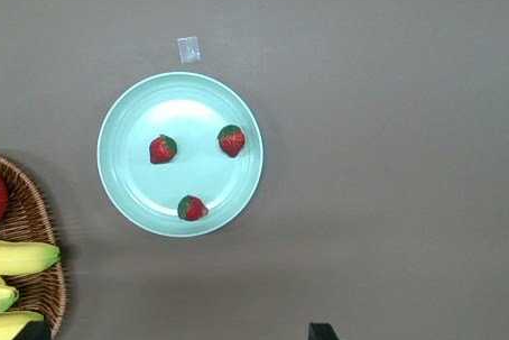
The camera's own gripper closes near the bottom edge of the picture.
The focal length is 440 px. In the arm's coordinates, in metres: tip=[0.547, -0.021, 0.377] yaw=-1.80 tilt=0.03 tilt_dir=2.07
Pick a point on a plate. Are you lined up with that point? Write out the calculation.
Plate: pixel (186, 107)
Where the gripper would land: (206, 185)
Gap right in the picture ≈ -0.023 m
Gap up in the picture ≈ 0.096 m
Picture right, in the arm's axes = (cos(yaw), sin(yaw)) = (cos(-1.80), sin(-1.80)) = (-0.227, -0.974)
Picture up, in the arm's axes = (-sin(yaw), cos(yaw)) = (0.974, -0.227)
Move = gap right × picture right + gap up × picture up = -0.023 × (-0.227, -0.974) + 0.096 × (0.974, -0.227) = (0.099, 0.001) m
Goal = tip + move = (0.547, -0.021) + (0.099, 0.001) = (0.646, -0.020) m
Distance to move = √(0.099² + 0.001²) = 0.099 m
Lined up (within 0.02 m)? 0.099 ≥ 0.02, so no
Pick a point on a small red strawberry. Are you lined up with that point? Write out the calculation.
Small red strawberry: pixel (231, 139)
Where the gripper would land: (206, 185)
Gap right in the picture ≈ 0.030 m
Gap up in the picture ≈ 0.056 m
Picture right, in the arm's axes = (cos(yaw), sin(yaw)) = (cos(-1.80), sin(-1.80)) = (-0.227, -0.974)
Picture up, in the arm's axes = (-sin(yaw), cos(yaw)) = (0.974, -0.227)
Move = gap right × picture right + gap up × picture up = 0.030 × (-0.227, -0.974) + 0.056 × (0.974, -0.227) = (0.048, -0.042) m
Goal = tip + move = (0.547, -0.021) + (0.048, -0.042) = (0.595, -0.063) m
Distance to move = √(0.048² + (-0.042)²) = 0.064 m
Lined up (within 0.02 m)? 0.064 ≥ 0.02, so no
